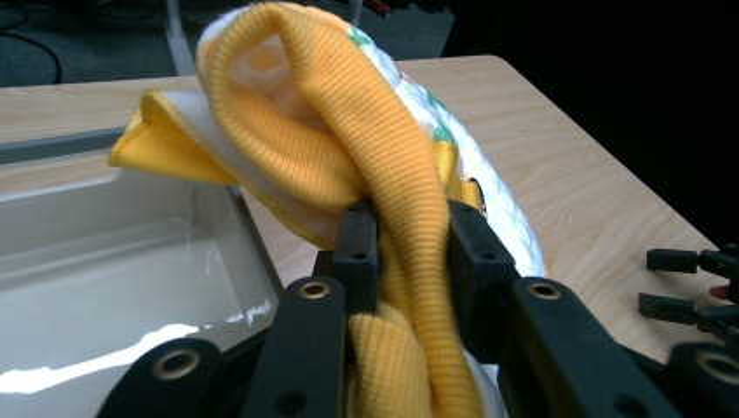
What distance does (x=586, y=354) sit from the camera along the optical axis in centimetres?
5.4

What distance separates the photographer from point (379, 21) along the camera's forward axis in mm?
2033

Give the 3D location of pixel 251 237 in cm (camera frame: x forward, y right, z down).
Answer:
(20.3, -6.3, 1.5)

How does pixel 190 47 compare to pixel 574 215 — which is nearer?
pixel 574 215

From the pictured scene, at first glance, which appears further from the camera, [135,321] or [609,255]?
[609,255]

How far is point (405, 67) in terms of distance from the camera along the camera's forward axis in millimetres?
529

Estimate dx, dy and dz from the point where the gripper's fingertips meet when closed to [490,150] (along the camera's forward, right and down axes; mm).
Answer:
(343, 136, -79)

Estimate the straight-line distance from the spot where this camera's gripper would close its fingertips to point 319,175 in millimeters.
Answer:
30

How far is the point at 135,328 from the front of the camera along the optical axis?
0.778 feet

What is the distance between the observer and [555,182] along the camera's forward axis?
45.0 cm

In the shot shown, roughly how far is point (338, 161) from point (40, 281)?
24.7 cm

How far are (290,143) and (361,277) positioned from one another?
0.045 metres

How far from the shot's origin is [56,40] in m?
1.339

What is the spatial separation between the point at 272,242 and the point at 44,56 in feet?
4.979

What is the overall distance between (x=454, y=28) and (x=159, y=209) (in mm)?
1394

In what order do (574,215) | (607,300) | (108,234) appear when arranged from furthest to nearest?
(574,215), (607,300), (108,234)

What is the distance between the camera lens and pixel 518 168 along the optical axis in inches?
17.70

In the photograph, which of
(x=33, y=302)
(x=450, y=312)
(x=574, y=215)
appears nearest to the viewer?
(x=450, y=312)

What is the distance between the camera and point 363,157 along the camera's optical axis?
95 mm

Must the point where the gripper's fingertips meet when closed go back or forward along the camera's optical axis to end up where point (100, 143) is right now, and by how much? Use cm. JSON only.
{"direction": "forward", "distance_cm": 10.4}

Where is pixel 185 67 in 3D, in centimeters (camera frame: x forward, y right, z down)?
(139.9, -68.5, -53.0)

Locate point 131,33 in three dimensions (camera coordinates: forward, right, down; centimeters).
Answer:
(146.9, -93.3, -68.8)

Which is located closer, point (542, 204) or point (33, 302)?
point (33, 302)

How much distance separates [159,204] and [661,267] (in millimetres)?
470

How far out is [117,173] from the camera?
24.0cm

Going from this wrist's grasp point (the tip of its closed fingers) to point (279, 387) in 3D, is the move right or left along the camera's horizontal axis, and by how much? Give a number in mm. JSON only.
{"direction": "left", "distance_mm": 21}

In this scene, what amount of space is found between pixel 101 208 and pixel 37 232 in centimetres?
3.8
